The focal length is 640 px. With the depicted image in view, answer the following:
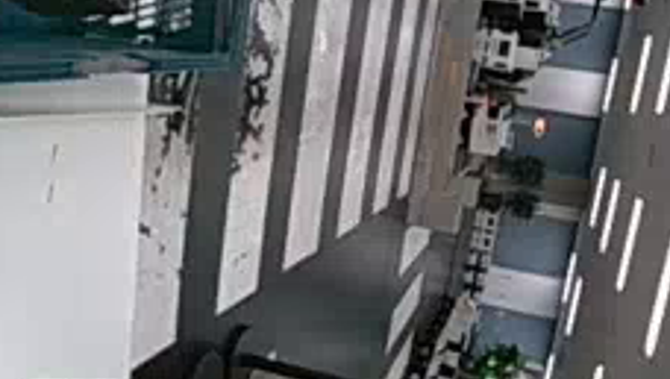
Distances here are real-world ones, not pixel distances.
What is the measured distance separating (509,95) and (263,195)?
300.75 inches

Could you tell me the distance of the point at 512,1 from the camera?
8.632m

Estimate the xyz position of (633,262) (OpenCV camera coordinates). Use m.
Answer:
(3.720, 0.917, 7.723)

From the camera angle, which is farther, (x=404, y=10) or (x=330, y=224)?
(x=404, y=10)

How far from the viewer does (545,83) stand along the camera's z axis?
13070 mm

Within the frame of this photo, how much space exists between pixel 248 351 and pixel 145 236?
1219 millimetres

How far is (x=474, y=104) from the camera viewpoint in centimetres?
884.6

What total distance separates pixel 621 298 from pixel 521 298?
17.770ft

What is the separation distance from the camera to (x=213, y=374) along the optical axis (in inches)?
106.20

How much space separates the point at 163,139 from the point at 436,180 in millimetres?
5180

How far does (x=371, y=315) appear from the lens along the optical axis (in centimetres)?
584.9

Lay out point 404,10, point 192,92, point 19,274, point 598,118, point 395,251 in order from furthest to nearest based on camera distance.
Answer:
point 598,118
point 395,251
point 404,10
point 192,92
point 19,274

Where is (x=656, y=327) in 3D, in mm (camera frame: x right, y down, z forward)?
(3087, 1327, 5912)

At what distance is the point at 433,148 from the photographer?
6854 mm

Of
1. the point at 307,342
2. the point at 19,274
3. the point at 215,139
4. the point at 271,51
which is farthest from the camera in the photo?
the point at 307,342

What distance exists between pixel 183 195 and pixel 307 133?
3.871 feet

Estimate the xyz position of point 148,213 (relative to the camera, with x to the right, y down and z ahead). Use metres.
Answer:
(-0.604, 0.077, 2.106)

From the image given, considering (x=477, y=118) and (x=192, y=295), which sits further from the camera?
(x=477, y=118)

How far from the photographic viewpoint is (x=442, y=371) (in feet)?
31.613

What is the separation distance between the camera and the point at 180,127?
220.5 centimetres

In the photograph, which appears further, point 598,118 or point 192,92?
point 598,118

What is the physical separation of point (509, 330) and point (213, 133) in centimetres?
1210.9

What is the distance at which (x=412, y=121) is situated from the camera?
6.134m
